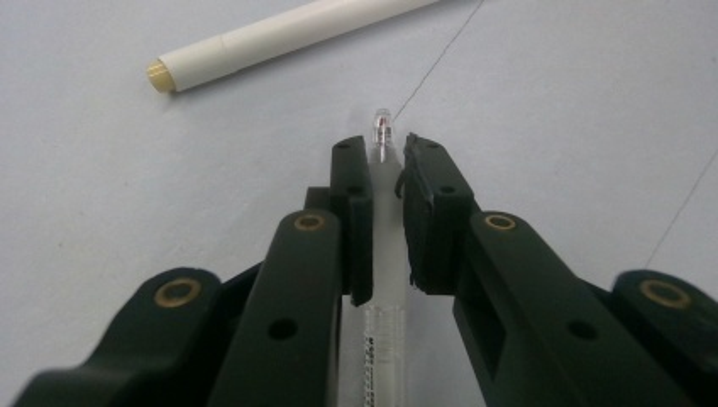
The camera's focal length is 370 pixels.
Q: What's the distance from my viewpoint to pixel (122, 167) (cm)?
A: Somewhere near 13.0cm.
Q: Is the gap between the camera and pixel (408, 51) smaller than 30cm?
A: Yep.
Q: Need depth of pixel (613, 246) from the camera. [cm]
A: Roughly 11.6cm.
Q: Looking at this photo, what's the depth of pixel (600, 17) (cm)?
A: Approximately 12.9cm.
